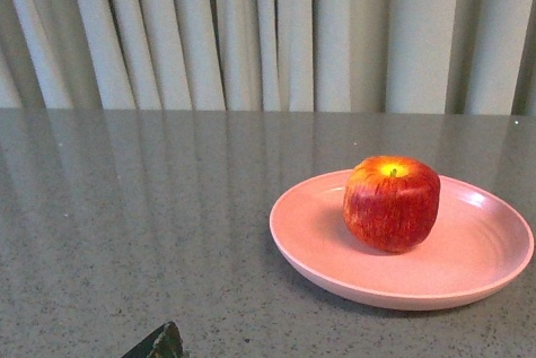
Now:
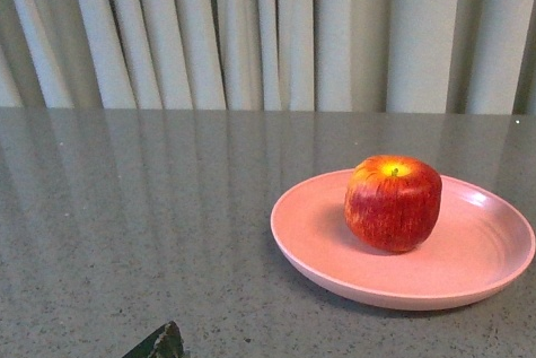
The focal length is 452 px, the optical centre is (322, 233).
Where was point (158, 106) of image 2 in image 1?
[157, 107]
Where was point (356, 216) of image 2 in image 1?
[354, 216]
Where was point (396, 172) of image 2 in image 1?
[395, 172]
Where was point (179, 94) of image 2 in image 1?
[179, 94]
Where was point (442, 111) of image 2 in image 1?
[441, 111]
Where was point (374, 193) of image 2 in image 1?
[372, 194]
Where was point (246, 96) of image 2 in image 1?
[246, 97]
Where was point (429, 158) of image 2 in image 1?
[427, 159]
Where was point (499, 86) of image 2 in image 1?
[498, 86]
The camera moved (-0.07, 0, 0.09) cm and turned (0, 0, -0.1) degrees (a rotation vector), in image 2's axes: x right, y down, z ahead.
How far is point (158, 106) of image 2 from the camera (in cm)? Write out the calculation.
Same point in image 1: (157, 107)
Lens distortion: small
With the camera's turn undone = (157, 107) rotated by (0, 0, 0.1) degrees = (157, 107)
Parallax in x = 157 − 158 = -1 px, too small to triangulate
Depth by eye ≈ 71.9 cm
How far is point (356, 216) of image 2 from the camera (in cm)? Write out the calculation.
Same point in image 1: (354, 216)
Lens distortion: small
With the camera's turn undone = (354, 216) rotated by (0, 0, 0.1) degrees = (354, 216)
Parallax in x = 354 − 356 = -2 px, too small to triangulate
Depth by eye ≈ 32.5 cm
